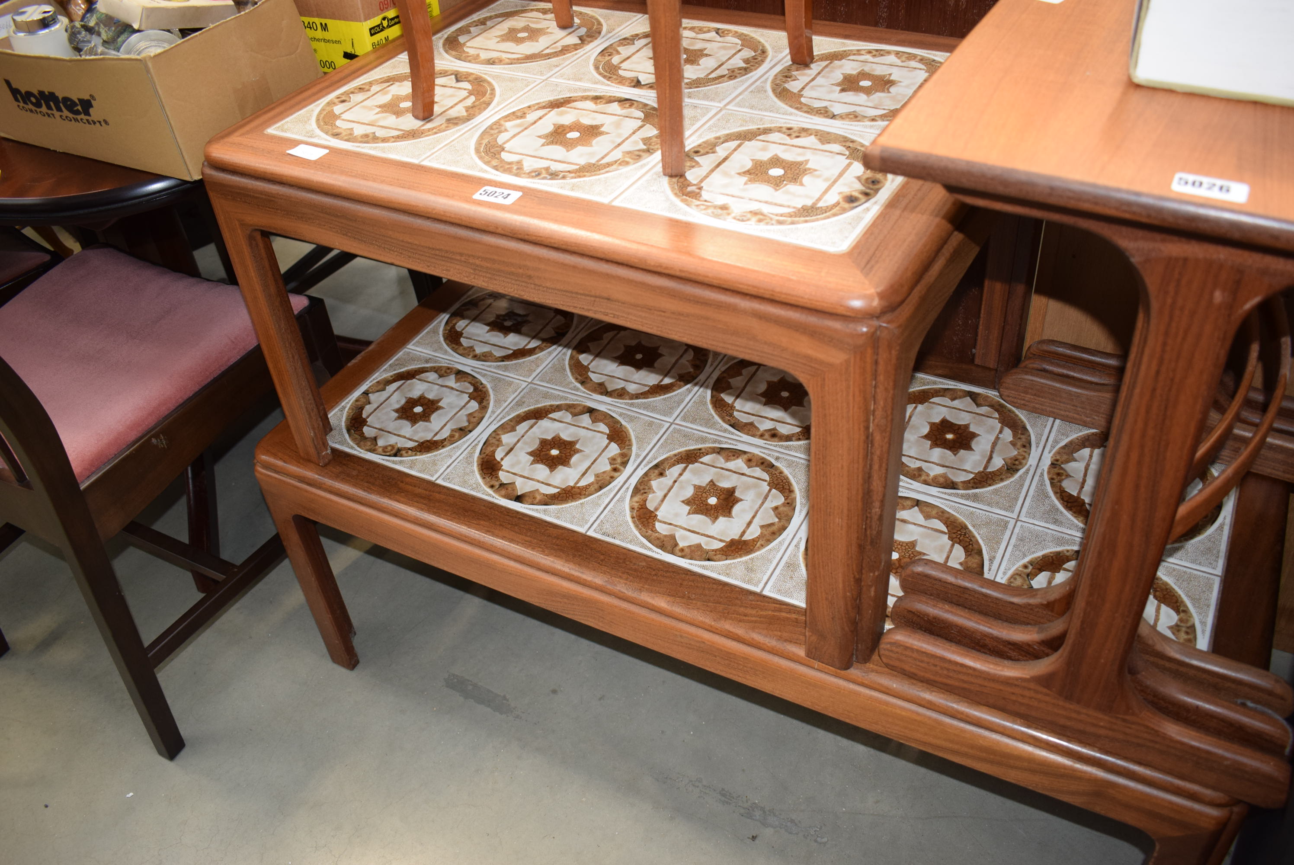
1. How wide is the chair leg at 124,648, for grasping purposes in cm?
3
2. I want to know how far the brown and white floral tile at 565,140 is from the ceramic tile top at 731,459. Report lengths in cm.
33
3. At what distance from the camera does the ceramic tile top at 731,459 appear in cm?
125
